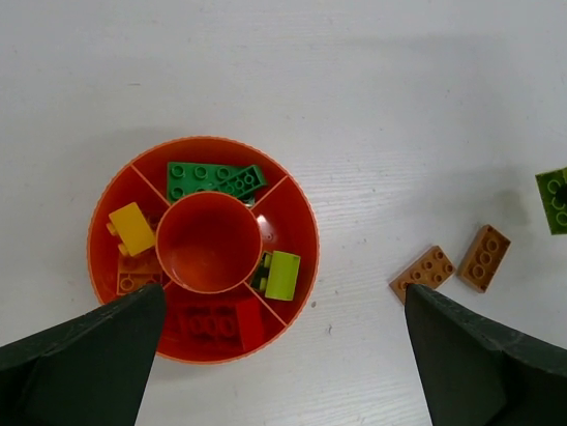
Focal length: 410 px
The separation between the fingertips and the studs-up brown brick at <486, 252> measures 321 millimetres.
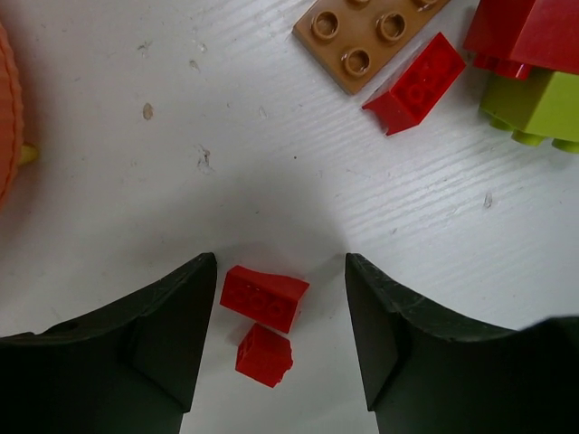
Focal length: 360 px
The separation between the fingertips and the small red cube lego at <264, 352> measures 40 millimetres.
